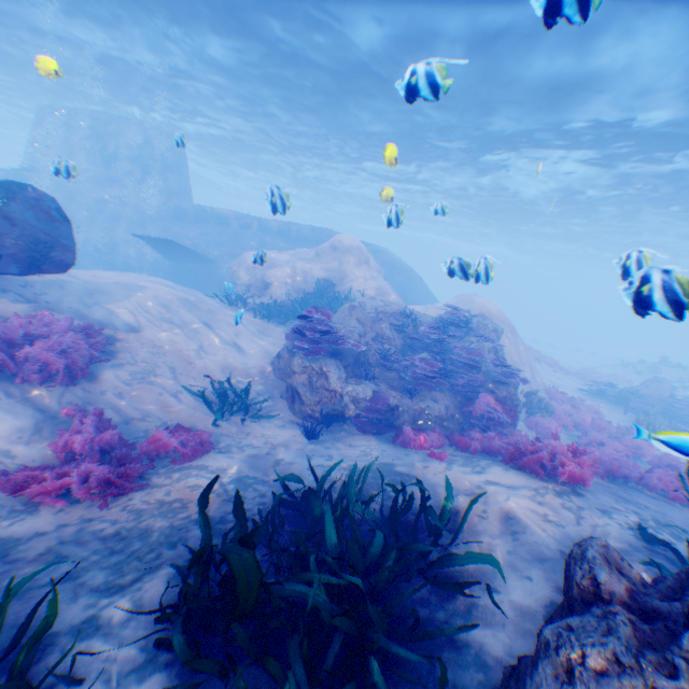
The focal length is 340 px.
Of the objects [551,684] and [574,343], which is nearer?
[551,684]

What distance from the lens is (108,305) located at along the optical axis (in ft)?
29.9

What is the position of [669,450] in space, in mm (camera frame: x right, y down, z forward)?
(2740, 895, 2908)

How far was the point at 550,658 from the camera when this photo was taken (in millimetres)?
2316

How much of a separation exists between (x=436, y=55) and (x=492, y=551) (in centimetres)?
1657

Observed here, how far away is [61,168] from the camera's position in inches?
297

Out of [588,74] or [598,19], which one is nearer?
[598,19]

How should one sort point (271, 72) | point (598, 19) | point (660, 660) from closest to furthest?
point (660, 660) → point (598, 19) → point (271, 72)

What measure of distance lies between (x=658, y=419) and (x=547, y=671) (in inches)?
706

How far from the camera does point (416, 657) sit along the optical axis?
278cm

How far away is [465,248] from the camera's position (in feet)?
200

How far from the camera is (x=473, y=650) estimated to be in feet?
10.1

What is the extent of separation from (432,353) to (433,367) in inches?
86.7

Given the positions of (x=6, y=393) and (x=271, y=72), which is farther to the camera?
(x=271, y=72)

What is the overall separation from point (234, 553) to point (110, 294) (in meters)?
9.44

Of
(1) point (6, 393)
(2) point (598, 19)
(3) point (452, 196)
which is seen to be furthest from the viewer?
(3) point (452, 196)

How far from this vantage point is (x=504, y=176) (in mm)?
24094

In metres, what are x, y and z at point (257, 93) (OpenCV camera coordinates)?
(-4.85, -14.08, 19.30)

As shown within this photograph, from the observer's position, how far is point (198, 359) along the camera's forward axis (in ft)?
31.6

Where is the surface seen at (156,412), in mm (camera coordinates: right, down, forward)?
(-4122, 1500, 7559)

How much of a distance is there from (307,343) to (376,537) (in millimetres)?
5875

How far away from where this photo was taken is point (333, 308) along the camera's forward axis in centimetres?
1479

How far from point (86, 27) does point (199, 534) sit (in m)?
23.5
